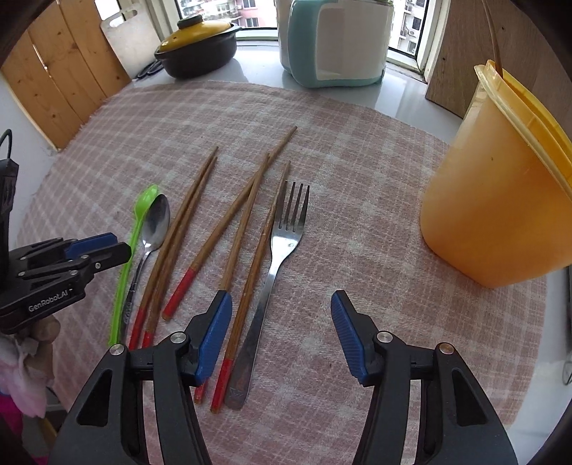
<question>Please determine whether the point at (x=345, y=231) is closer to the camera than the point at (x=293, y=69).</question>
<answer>yes</answer>
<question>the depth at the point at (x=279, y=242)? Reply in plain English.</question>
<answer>The distance from the camera to the point at (x=279, y=242) is 16.7 cm.</answer>
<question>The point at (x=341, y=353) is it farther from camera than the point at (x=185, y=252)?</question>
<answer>no</answer>
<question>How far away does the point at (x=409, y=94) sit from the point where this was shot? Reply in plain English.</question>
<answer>From the lens, the point at (x=409, y=94) is about 25.0 cm away.</answer>
